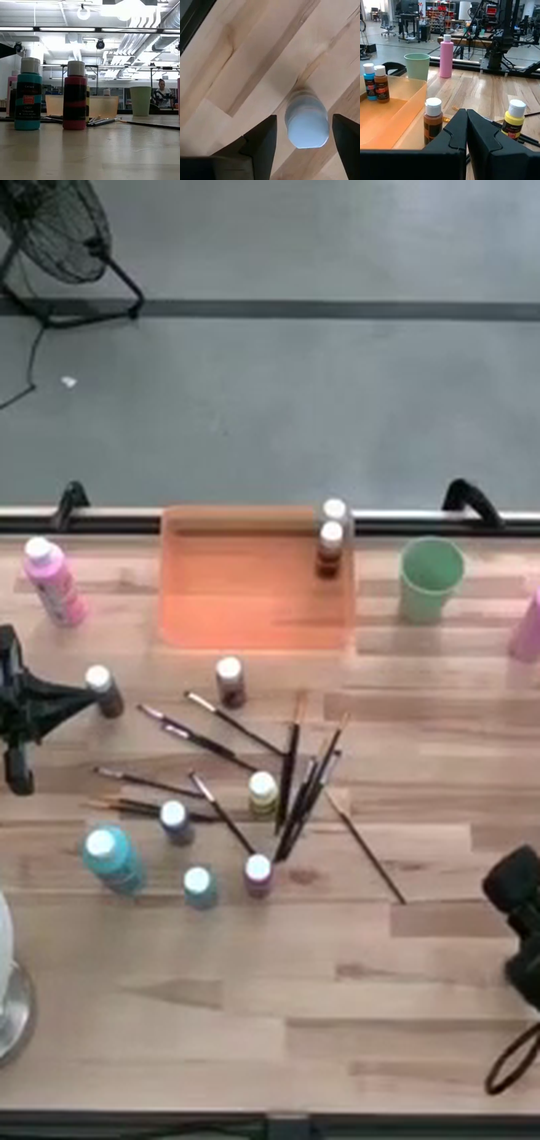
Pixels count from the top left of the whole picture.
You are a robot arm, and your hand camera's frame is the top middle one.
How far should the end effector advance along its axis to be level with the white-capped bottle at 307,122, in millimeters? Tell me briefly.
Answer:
Something like 15 mm.
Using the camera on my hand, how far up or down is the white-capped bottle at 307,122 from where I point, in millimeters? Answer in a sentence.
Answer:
Shift 11 mm down to line up.
